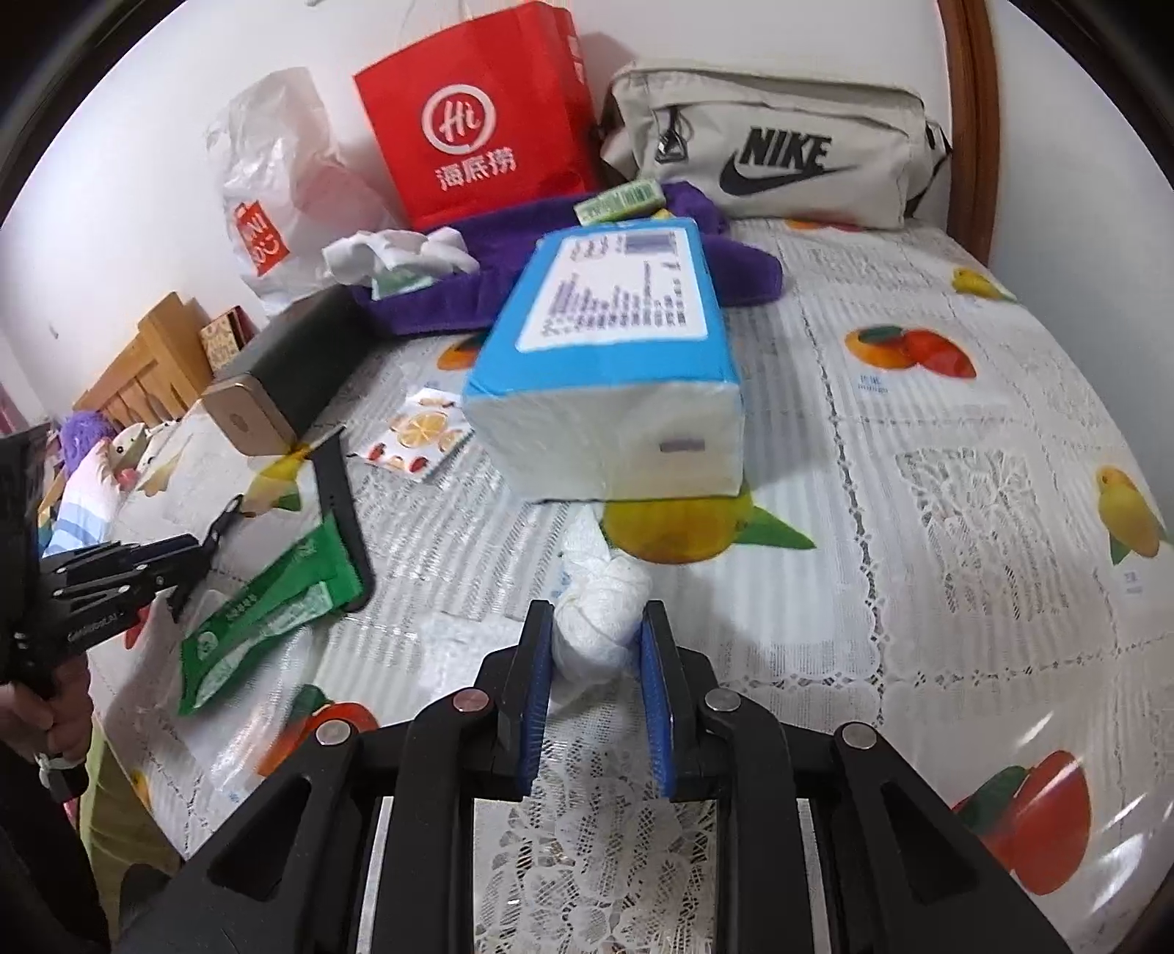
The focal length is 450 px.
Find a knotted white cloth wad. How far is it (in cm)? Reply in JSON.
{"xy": [599, 606], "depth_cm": 11.3}
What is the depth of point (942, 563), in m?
0.124
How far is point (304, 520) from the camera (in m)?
0.203
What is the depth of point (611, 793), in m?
0.104
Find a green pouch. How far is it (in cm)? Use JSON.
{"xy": [272, 610], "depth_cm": 15.5}
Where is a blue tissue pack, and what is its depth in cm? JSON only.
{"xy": [617, 368], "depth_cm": 13.2}
